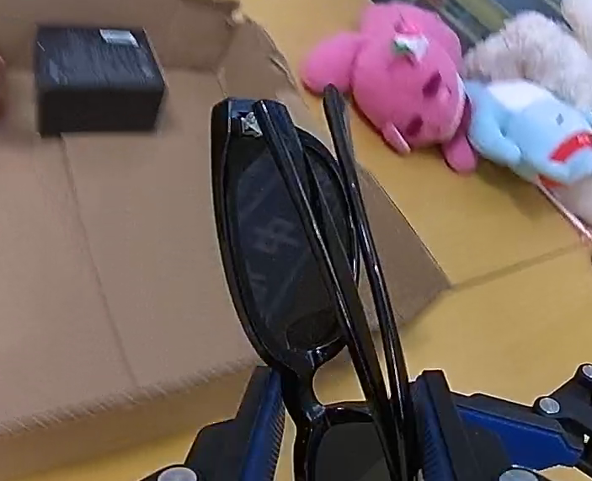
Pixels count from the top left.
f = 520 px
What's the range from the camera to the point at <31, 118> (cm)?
35.4
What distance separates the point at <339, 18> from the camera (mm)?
761
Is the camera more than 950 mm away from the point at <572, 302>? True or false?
false
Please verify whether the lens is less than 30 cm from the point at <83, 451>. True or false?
true
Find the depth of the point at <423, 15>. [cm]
63.3
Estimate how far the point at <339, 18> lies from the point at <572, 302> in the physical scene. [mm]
543
